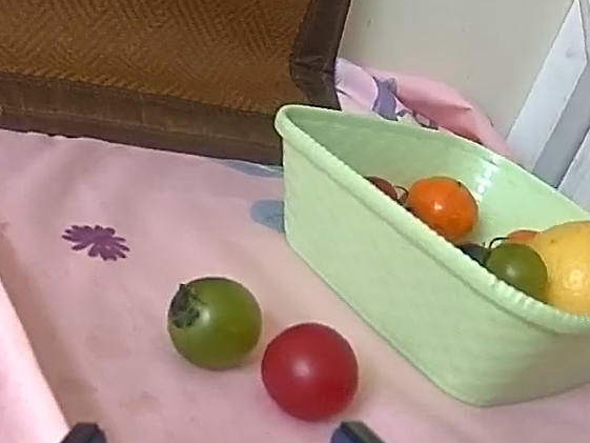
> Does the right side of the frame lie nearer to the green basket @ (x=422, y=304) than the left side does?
Yes.
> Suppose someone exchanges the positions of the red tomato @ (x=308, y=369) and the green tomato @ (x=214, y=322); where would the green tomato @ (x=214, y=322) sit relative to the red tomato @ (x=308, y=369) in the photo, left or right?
Right.
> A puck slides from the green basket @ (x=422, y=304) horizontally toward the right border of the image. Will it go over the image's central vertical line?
No.
